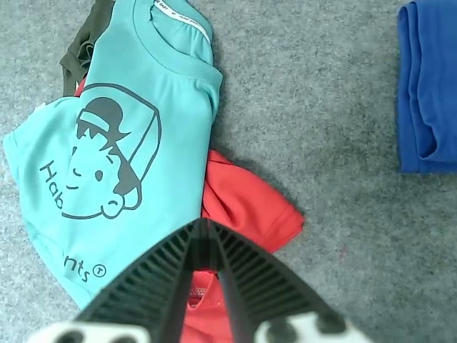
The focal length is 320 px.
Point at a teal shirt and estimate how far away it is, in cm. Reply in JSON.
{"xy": [107, 162], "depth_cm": 29.2}
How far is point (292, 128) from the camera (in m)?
0.30
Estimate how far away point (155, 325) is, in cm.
8.1
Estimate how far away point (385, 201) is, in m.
0.28
